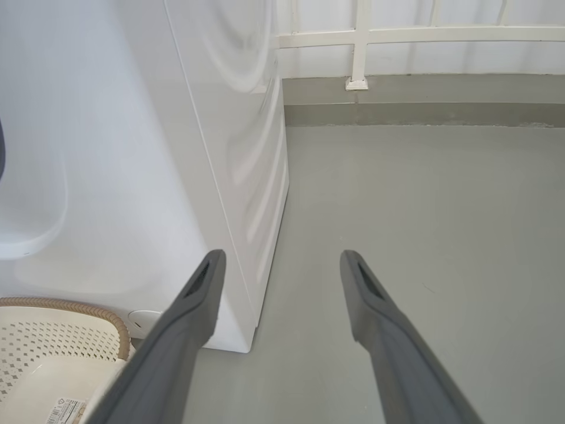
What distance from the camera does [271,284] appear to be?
21.80 inches

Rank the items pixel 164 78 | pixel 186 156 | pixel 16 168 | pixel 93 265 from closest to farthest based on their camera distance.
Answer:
pixel 164 78 < pixel 186 156 < pixel 16 168 < pixel 93 265

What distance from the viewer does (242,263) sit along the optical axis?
36.3 cm

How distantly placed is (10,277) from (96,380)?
8.15 inches

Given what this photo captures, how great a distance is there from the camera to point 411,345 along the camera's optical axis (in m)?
0.066

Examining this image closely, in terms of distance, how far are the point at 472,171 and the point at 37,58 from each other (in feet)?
2.953

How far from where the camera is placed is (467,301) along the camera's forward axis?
502 millimetres

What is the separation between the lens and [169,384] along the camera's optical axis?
5.8 cm

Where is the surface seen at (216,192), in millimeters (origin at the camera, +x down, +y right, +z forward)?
(-18, -63, 273)

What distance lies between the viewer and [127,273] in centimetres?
30.8

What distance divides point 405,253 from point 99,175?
0.556 meters

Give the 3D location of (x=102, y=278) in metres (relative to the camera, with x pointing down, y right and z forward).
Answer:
(0.079, -0.214, 0.326)

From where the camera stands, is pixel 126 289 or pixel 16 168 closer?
pixel 16 168

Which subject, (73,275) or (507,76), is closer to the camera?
(73,275)

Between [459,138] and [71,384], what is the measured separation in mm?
1139

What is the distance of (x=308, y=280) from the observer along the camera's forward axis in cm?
55.8

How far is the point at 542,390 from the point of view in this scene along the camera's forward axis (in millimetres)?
386

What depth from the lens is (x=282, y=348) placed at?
458 millimetres

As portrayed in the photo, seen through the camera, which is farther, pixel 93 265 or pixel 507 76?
pixel 507 76

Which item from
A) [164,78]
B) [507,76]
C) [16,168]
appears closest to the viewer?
[164,78]

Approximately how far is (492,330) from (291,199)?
48.8 cm

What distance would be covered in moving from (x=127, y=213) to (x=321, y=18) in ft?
3.568

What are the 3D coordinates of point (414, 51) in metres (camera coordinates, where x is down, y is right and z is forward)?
(-0.592, 0.486, 1.117)
